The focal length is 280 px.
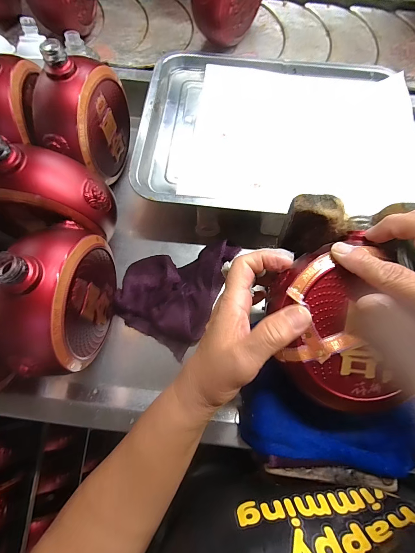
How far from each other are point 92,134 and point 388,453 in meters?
0.435

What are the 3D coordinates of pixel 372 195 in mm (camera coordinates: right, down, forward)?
(251, -123, 424)

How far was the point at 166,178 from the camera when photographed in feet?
1.131

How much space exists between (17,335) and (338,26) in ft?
2.129

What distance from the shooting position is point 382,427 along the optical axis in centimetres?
25.0

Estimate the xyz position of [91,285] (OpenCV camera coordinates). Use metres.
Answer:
(-0.109, 0.008, 0.263)

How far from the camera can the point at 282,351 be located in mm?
224

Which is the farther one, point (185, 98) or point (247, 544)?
point (185, 98)

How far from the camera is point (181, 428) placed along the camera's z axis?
0.214 metres

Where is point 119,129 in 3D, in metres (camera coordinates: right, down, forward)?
(-0.116, -0.195, 0.370)

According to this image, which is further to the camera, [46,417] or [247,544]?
[46,417]

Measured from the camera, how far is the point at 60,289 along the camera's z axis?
0.711 feet

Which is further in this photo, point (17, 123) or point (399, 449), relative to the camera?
point (17, 123)

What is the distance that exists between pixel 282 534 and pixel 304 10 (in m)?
0.710

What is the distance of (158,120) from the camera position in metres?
0.368

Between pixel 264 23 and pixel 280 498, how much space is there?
2.166ft

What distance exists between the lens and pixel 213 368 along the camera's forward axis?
7.85 inches

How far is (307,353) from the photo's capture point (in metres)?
0.217

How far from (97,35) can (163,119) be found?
0.252 m

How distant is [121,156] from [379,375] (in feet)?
1.280

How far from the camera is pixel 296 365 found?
22.1cm

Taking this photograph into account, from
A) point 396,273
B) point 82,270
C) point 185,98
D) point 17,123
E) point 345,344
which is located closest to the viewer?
point 396,273

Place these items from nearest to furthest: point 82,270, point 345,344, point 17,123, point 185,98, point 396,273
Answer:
point 396,273 < point 345,344 < point 82,270 < point 17,123 < point 185,98
